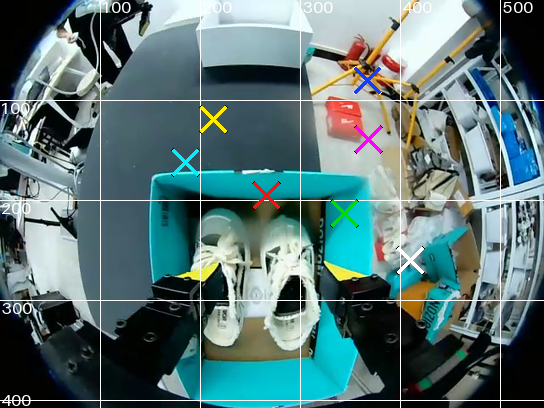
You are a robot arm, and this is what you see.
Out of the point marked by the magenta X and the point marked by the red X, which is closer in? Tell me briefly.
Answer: The closer one is the point marked by the red X.
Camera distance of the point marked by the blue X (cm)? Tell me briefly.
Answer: Maybe 146.8 cm.
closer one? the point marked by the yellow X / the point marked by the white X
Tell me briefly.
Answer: Should be the point marked by the yellow X.
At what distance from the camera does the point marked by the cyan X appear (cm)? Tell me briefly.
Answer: Around 34.9 cm.
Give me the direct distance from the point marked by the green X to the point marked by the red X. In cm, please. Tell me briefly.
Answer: The distance is about 14.0 cm.
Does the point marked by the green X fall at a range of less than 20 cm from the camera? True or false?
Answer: False
